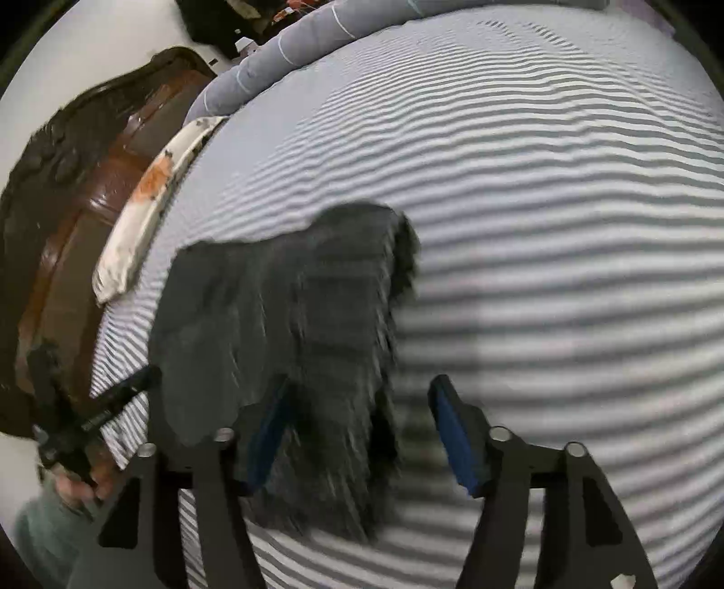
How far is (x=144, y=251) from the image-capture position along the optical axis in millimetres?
516

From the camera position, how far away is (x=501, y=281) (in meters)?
0.136

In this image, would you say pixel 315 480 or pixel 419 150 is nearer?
pixel 315 480

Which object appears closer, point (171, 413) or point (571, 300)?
point (571, 300)

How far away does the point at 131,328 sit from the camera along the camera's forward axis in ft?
1.348

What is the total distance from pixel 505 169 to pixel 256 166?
1.090ft

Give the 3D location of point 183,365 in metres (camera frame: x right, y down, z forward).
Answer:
(-0.171, 0.056, 0.227)

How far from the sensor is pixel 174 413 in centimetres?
21.4

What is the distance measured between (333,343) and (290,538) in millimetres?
141

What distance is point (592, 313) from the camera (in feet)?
0.344

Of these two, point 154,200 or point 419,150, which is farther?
point 154,200

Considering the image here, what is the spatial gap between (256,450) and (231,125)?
2.765 feet

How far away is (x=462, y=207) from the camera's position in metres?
0.163

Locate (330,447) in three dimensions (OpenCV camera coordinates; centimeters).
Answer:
(-1.5, 6.7, 12.0)

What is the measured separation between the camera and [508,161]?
158mm

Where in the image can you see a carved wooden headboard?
(68, 204)

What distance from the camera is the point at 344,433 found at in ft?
0.387
